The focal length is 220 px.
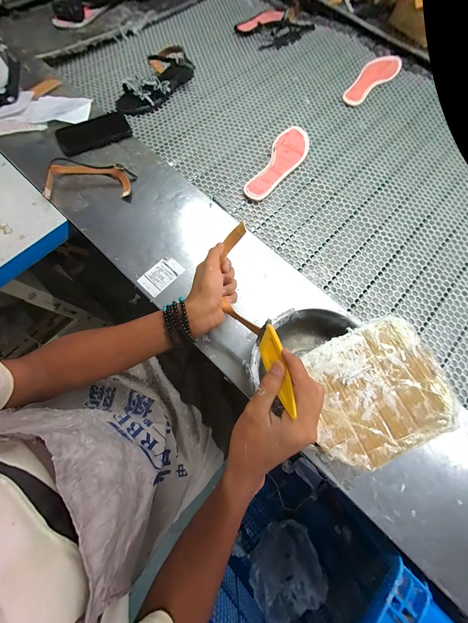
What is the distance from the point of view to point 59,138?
50.5cm

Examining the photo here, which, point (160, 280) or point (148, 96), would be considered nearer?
point (160, 280)

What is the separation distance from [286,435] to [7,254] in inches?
22.28

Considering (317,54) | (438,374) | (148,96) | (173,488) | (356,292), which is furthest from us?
(317,54)

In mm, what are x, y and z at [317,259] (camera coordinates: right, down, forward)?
(183, -114, 473)

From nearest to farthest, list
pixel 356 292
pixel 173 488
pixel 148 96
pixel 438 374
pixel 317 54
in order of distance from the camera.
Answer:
pixel 438 374 → pixel 173 488 → pixel 356 292 → pixel 148 96 → pixel 317 54

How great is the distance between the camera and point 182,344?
0.319 meters

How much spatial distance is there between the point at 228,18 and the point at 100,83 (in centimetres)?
49.8

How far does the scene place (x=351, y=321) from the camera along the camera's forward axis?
13.71 inches

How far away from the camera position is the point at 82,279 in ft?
3.925

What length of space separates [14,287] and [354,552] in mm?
1424

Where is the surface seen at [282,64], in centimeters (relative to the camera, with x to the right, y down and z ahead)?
(15.0, -75.9, 66.6)

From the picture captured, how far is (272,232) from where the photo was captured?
488 mm

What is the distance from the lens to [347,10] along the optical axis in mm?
729

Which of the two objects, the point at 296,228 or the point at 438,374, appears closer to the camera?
the point at 438,374

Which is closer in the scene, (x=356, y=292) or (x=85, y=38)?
(x=356, y=292)

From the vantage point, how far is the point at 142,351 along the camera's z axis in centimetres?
31.4

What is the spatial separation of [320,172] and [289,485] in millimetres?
1143

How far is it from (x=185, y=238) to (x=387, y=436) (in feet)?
1.525

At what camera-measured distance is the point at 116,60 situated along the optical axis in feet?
2.184

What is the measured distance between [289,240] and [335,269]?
0.386 ft

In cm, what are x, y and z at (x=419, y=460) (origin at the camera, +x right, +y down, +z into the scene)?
(29.6, 23.8, 34.6)

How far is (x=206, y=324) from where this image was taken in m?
0.305
